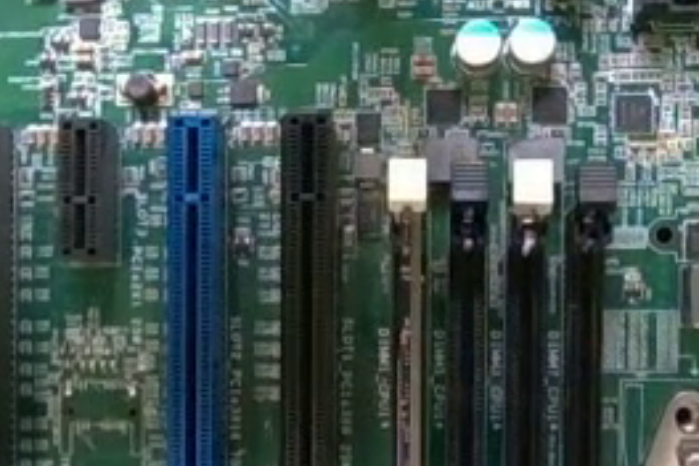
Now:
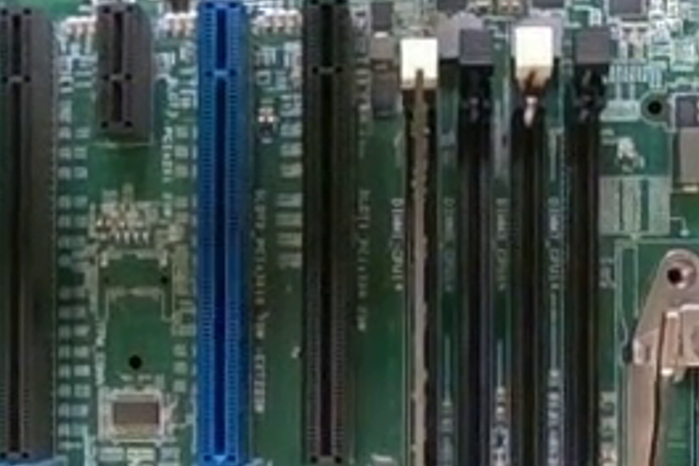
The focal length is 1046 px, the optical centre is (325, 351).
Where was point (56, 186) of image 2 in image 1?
[17, 309]
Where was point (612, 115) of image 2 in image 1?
[618, 243]
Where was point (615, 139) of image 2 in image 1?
[621, 268]
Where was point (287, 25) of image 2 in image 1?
[265, 137]
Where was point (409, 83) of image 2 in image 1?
[397, 215]
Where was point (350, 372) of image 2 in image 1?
out of view
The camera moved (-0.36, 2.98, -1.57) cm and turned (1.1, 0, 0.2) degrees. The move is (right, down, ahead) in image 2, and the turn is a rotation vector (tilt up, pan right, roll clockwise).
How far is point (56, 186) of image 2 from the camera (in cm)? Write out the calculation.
Match in image 1: (17, 309)
Lens distortion: small
Without the rotation = (17, 309) rotated by (-1.1, 0, -0.2) degrees = (17, 330)
Disparity in y = 330 - 186 = 144 px
Pixels from centre = 330 - 351 = -21 px
Depth = (focal length * move down - pixels from centre * move ahead) / disparity = (1046 * 2.98 - (-21) * (-1.57)) / 144 = (3117.08 - 32.97) / 144 = 3084.11 / 144 = 21.4 cm
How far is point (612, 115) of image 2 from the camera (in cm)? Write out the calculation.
Match in image 1: (618, 243)
Lens distortion: small
Without the rotation = (618, 243) rotated by (-1.1, 0, -0.2) degrees = (617, 262)
Disparity in y = 262 - 115 = 147 px
Pixels from centre = 262 - 351 = -89 px
Depth = (focal length * move down - pixels from centre * move ahead) / disparity = (1046 * 2.98 - (-89) * (-1.57)) / 147 = (3117.08 - 139.73) / 147 = 2977.35 / 147 = 20.3 cm
